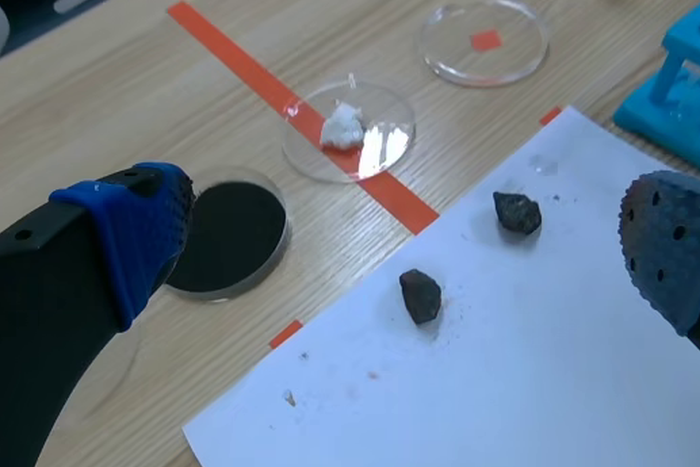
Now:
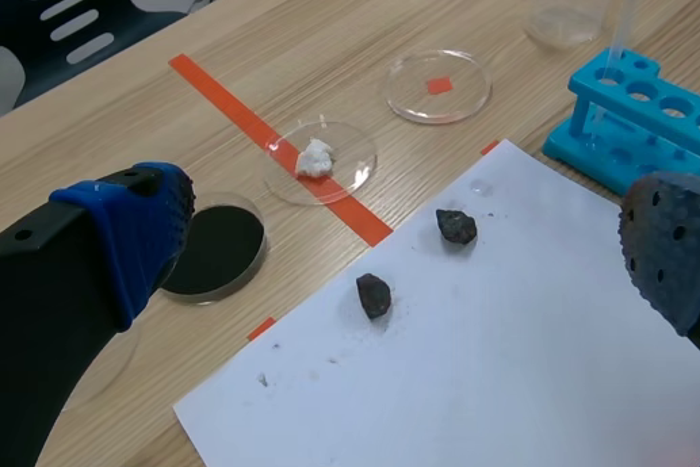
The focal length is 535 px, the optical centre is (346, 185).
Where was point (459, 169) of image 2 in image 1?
[514, 142]
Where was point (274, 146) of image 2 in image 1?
[293, 111]
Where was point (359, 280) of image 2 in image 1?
[403, 278]
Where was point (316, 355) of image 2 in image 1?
[353, 367]
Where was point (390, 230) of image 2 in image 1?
[436, 215]
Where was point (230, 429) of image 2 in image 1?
[253, 458]
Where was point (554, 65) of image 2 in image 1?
[621, 18]
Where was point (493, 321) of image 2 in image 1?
[566, 330]
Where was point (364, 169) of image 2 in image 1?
[402, 140]
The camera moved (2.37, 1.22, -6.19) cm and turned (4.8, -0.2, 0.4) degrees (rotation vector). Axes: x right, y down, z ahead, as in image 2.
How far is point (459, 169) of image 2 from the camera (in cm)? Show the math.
Same point in image 1: (514, 142)
Lens distortion: small
Corrected for the turn = (514, 142) rotated by (-4.8, 0.2, -0.4) degrees = (515, 186)
Disparity in x = 515 - 459 = 56 px
Pixels from centre = 515 - 346 = 169 px
Depth = (focal length * move right - pixels from centre * move ahead) / disparity = (535 * 2.37 - 169 * (-6.19)) / 56 = (1267.95 - (-1046.11)) / 56 = 2314.06 / 56 = 41.3 cm
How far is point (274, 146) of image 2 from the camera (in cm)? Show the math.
Same point in image 1: (293, 111)
Lens distortion: small
Corrected for the turn = (293, 111) rotated by (-4.8, 0.2, -0.4) degrees = (295, 157)
Disparity in x = 295 - 274 = 21 px
Pixels from centre = 295 - 346 = -51 px
Depth = (focal length * move right - pixels from centre * move ahead) / disparity = (535 * 2.37 - (-51) * (-6.19)) / 21 = (1267.95 - 315.69) / 21 = 952.26 / 21 = 45.3 cm
